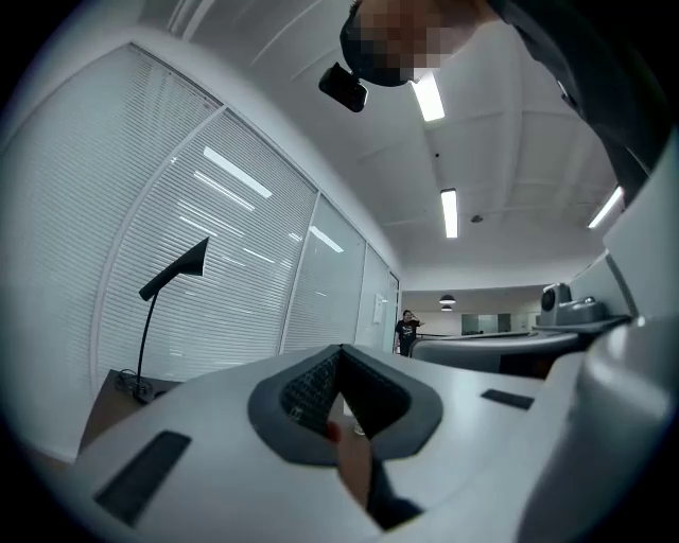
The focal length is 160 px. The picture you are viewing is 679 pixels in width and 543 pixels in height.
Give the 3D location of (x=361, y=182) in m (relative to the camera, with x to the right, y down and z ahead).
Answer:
(0.329, -1.455, 2.463)

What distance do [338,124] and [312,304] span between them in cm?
226.0

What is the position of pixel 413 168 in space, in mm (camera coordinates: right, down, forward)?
(1126, -1607, 2145)

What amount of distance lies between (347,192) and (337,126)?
932 mm

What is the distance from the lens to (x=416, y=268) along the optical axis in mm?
3669

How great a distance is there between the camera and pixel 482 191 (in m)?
2.19

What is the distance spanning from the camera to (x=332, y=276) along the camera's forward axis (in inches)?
61.85

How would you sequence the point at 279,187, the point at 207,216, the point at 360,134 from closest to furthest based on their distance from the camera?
the point at 207,216
the point at 279,187
the point at 360,134

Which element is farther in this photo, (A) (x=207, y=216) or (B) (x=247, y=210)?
(B) (x=247, y=210)

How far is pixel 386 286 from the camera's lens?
2.85 metres

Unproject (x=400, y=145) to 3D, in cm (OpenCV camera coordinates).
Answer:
(83.8, -177.2, 186.6)

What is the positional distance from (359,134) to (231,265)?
7.359ft

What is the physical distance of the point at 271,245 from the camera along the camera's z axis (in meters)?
1.03

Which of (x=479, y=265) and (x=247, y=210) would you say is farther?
(x=479, y=265)

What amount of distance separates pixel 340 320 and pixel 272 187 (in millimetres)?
1359

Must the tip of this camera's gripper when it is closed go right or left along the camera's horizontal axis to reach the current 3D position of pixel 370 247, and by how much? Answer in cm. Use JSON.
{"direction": "right", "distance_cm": 44.1}

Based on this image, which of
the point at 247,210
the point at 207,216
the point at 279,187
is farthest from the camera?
the point at 279,187

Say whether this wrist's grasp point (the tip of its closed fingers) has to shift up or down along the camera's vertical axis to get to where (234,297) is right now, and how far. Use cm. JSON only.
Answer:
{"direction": "down", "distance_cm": 10.0}

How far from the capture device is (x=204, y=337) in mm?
622

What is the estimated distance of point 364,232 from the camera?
7.598 ft

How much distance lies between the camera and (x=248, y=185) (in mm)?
896

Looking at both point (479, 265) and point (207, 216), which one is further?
point (479, 265)

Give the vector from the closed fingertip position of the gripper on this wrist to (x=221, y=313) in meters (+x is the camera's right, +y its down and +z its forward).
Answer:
(-0.644, 0.176, 0.608)

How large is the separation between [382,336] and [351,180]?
2.52m

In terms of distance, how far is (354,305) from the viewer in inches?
74.43

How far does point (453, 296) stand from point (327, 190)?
386.2 cm

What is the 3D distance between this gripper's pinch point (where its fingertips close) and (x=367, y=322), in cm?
214.0
